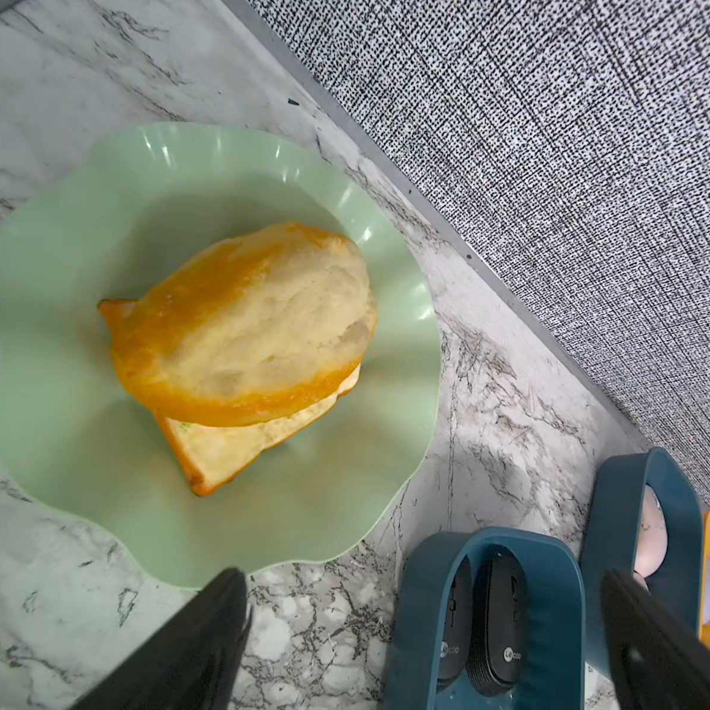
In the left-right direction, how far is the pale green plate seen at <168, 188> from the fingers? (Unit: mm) left by 128
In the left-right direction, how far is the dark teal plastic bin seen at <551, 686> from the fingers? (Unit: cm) right by 11.0
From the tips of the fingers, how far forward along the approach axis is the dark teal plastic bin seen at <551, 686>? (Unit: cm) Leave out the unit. 11.2
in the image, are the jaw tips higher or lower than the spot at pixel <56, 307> lower
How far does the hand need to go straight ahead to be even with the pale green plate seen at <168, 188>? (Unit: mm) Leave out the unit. 160
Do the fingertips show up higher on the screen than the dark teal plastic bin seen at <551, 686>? yes
